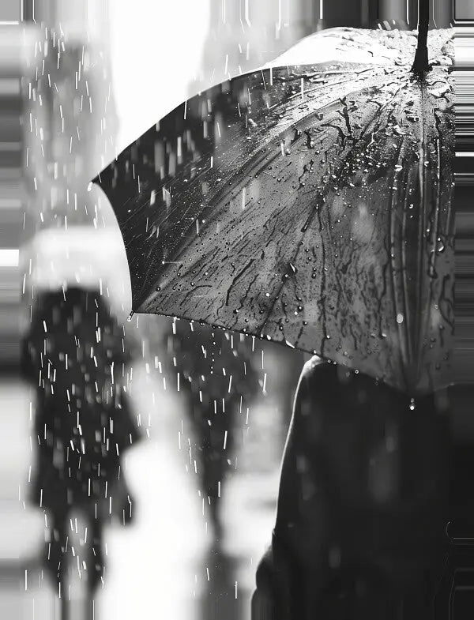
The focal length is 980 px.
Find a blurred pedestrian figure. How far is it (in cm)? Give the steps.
Pixel: (80, 423)
Opposite edges: (65, 613), (75, 288)
Size in pixels = sqrt((75 - 65)^2 + (613 - 288)^2) = 325 px
Physical size ≈ 144.6 cm
Depth = focal length * physical size / size in pixels = 980 * 144.6 / 325 = 436.0 cm
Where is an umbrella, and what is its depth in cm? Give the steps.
Pixel: (306, 204)
Opposite edges: (116, 214), (448, 198)
Size in pixels = sqrt((448 - 116)^2 + (214 - 198)^2) = 332 px
Physical size ≈ 64.2 cm
Depth = focal length * physical size / size in pixels = 980 * 64.2 / 332 = 189.5 cm
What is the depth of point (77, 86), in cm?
480.3
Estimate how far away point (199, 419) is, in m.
5.159
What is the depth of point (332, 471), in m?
1.840
